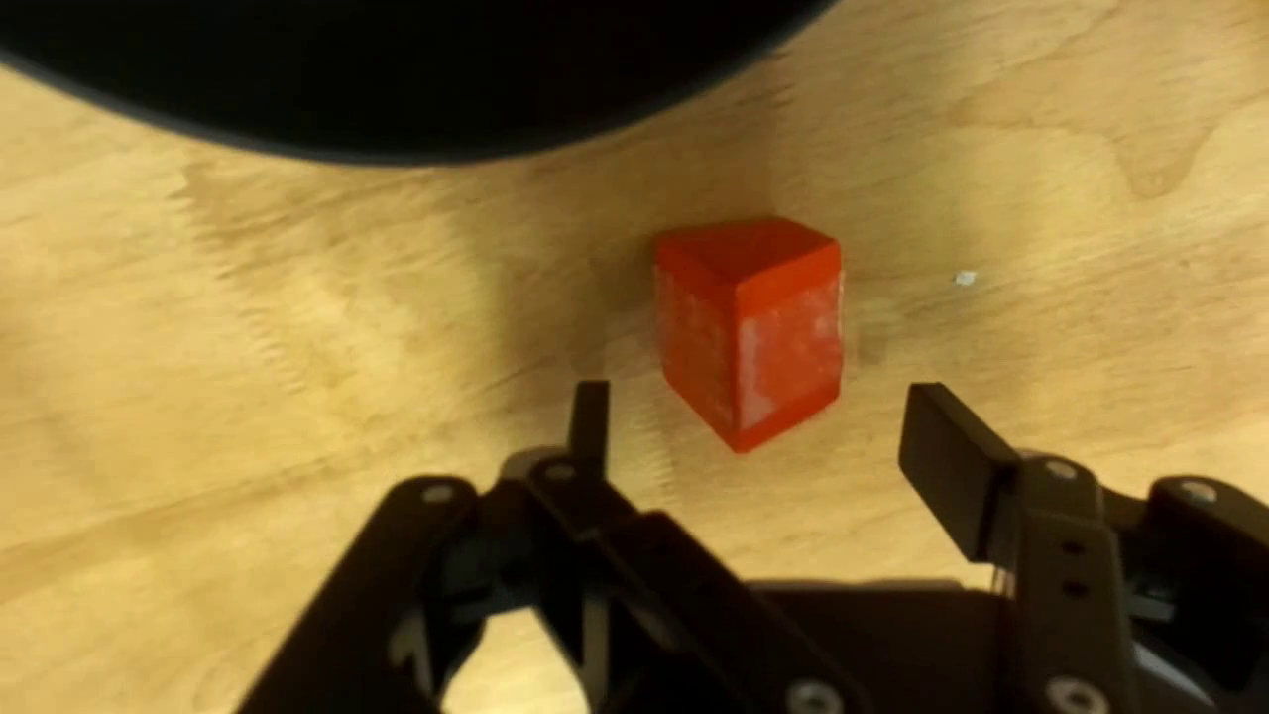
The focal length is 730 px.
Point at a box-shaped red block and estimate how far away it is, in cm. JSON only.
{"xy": [747, 274], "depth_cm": 14.2}
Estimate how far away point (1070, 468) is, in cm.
12.2
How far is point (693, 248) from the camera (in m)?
0.160
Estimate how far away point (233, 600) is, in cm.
21.1
